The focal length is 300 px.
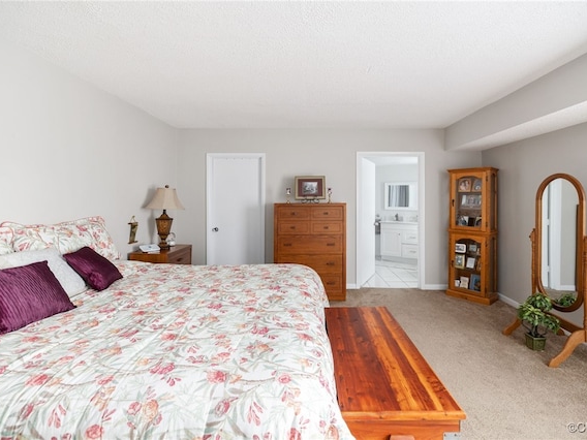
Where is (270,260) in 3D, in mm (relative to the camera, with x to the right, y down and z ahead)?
(-350, 627, 4647)

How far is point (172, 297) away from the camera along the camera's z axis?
1.88 metres

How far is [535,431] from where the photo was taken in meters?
1.71

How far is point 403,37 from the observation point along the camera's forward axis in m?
2.01

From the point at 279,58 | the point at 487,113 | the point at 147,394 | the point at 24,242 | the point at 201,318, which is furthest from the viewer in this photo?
the point at 487,113

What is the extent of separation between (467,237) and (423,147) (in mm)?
1462

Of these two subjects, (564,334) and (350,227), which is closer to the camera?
(564,334)

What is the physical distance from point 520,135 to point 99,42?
4122 mm

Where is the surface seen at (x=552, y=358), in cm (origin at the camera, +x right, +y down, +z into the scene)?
(217, 116, 247)

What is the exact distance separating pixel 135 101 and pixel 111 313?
266 centimetres

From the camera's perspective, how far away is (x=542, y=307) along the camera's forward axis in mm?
2680

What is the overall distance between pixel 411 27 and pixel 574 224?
235 centimetres

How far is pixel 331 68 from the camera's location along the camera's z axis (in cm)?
249

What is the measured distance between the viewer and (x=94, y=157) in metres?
2.94

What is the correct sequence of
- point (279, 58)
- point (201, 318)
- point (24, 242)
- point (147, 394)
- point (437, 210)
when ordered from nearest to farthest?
point (147, 394), point (201, 318), point (24, 242), point (279, 58), point (437, 210)

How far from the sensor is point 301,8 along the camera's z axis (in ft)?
5.72

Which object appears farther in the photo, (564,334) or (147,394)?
(564,334)

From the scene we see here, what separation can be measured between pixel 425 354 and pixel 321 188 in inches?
100

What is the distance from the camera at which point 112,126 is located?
125 inches

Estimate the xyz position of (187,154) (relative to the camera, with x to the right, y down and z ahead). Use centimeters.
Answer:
(-161, -100, 465)

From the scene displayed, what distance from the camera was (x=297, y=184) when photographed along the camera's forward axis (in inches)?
174

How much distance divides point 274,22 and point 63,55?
1698mm

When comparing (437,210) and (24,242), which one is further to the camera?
(437,210)
